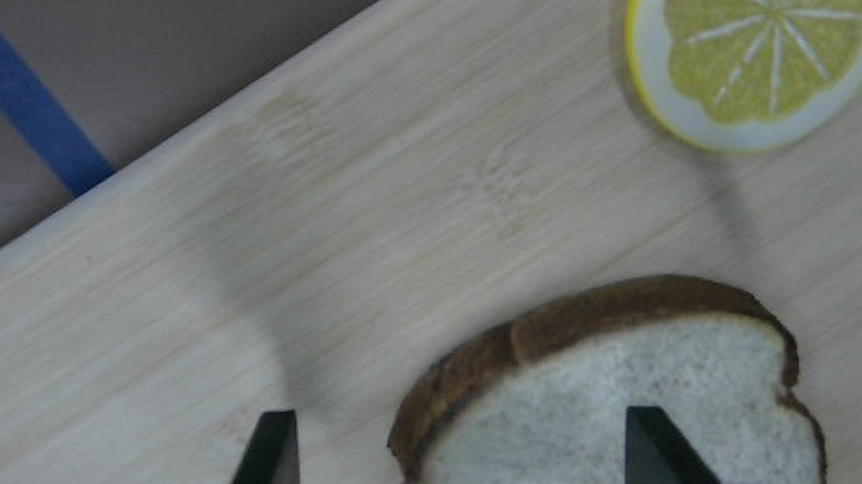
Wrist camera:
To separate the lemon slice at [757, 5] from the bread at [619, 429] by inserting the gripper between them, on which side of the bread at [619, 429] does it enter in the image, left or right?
Right.
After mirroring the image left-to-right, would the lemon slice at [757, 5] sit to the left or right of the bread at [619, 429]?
Left.
